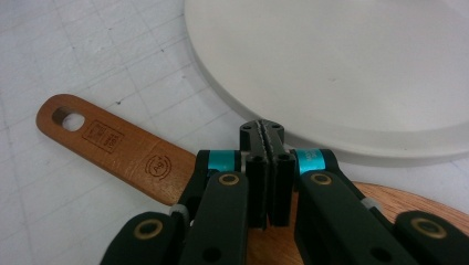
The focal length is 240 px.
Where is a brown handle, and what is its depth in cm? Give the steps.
Position in the image: (137, 157)
Endpoints: (103, 166), (125, 121)
Span in the image = sqrt((125 - 103)^2 + (166 - 121)^2) = 50 px
Physical span ≈ 2.4 cm
Depth = focal length * physical span / span in the image = 240 * 2.4 / 50 = 11.5 cm
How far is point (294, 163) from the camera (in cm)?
7.1
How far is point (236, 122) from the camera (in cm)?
12.2
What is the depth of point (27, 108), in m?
0.135
